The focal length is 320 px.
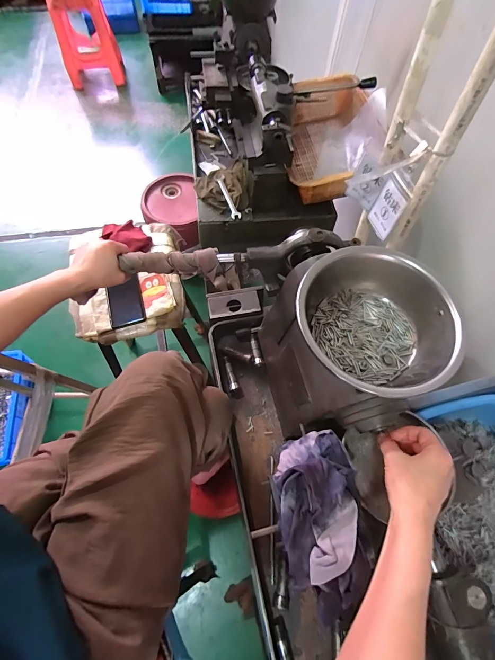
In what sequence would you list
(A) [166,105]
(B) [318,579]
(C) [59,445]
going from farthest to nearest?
(A) [166,105] → (C) [59,445] → (B) [318,579]

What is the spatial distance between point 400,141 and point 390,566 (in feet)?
1.825

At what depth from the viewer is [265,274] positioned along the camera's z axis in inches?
21.10

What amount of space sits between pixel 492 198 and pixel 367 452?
0.607 m

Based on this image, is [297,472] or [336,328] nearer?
[297,472]

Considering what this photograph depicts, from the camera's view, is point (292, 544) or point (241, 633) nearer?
point (292, 544)

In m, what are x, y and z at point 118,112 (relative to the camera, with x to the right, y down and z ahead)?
(-0.916, -1.554, 2.286)

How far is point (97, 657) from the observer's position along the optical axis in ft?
1.029

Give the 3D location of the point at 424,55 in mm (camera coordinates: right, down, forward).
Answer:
(229, -354, 414)

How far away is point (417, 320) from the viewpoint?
0.393 metres

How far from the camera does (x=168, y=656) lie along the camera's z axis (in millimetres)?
431

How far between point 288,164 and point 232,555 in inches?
48.20

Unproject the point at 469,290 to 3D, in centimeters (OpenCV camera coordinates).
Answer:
(53.2, -9.5, 76.9)

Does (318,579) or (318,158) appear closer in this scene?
(318,579)

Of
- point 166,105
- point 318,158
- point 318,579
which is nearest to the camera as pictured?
point 318,579

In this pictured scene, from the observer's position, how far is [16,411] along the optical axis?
3.936 ft

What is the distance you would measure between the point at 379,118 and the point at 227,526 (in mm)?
1365

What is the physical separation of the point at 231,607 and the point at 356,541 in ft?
3.186

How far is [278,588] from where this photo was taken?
498 millimetres

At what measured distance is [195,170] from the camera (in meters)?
0.961

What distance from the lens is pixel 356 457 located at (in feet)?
1.463

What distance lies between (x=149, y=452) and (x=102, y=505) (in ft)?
0.240

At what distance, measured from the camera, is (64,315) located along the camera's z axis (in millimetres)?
1401
